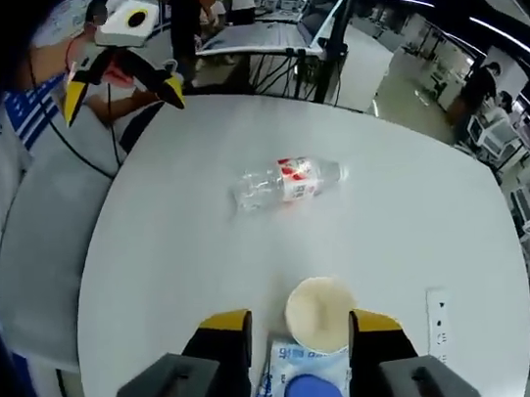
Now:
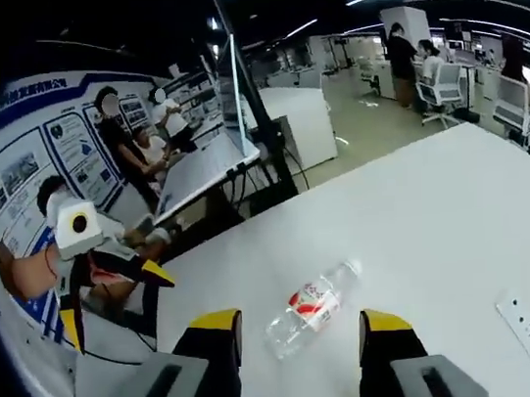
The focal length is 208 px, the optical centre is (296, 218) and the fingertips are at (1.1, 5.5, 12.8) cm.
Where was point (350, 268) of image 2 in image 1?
[339, 171]
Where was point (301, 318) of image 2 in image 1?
[280, 175]
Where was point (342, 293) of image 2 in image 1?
[323, 183]
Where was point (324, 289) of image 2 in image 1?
[312, 168]
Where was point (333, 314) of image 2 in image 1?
[306, 194]
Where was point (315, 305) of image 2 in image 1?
[298, 174]
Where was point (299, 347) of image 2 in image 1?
[259, 206]
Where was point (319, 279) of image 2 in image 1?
[312, 160]
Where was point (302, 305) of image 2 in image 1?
[287, 168]
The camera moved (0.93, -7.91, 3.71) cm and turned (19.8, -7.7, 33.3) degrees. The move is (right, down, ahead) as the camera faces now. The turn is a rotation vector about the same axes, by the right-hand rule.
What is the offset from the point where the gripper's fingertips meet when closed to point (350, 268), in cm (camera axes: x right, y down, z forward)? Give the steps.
Same point in image 1: (339, 171)
Lens distortion: too large to triangulate
Estimated depth ≈ 27.4 cm
Right of the camera ≈ 7.5 cm
Down from the camera ≈ 6.9 cm
From the fingertips = (right, down, depth) - fingertips = (7.5, 6.9, 27.4) - (1.1, 5.5, 12.8) = (6.4, 1.4, 14.6) cm
Between the fingers? no
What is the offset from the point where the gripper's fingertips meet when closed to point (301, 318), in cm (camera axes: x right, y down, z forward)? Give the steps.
Same point in image 1: (280, 175)
Lens distortion: too large to triangulate
Estimated depth ≈ 23.0 cm
Right of the camera ≈ 0.6 cm
Down from the camera ≈ 12.1 cm
From the fingertips = (right, down, depth) - fingertips = (0.6, 12.1, 23.0) - (1.1, 5.5, 12.8) = (-0.5, 6.6, 10.2) cm
Between the fingers? no
